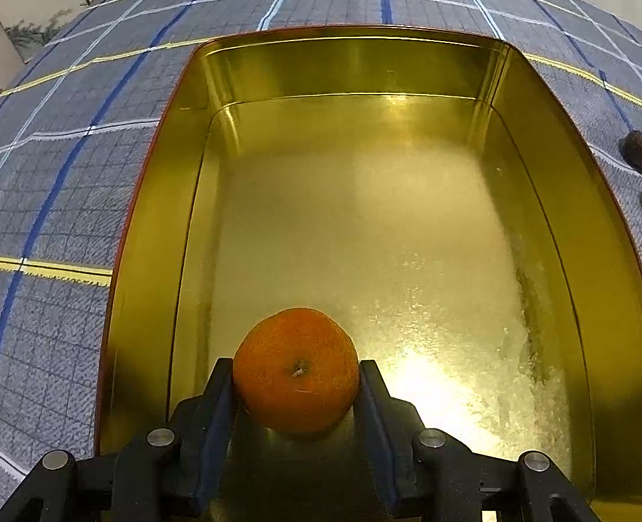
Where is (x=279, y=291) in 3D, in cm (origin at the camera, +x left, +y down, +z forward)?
(1.7, 1.2, 14.5)

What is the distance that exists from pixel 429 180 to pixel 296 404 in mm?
125

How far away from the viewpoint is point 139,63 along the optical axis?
9.64 inches

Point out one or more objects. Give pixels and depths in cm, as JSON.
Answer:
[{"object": "gold tin", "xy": [140, 241], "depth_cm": 11.1}, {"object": "orange mandarin", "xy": [296, 370], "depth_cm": 9.6}]

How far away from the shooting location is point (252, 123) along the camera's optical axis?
0.190 metres

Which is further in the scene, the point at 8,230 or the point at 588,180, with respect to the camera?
the point at 8,230

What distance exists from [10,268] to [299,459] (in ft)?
0.642

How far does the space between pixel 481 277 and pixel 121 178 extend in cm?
19.5

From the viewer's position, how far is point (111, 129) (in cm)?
20.4

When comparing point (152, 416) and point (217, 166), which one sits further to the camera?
point (217, 166)

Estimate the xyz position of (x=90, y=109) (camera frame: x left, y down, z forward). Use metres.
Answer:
(0.176, -0.121, 0.221)

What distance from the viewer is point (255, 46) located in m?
0.164

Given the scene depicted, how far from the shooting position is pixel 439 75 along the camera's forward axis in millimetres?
183

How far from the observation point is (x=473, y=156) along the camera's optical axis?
0.579ft

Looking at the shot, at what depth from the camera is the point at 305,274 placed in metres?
0.148

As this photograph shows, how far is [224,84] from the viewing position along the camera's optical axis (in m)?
0.180

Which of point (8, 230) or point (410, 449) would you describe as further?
point (8, 230)

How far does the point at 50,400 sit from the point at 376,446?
14.7 cm
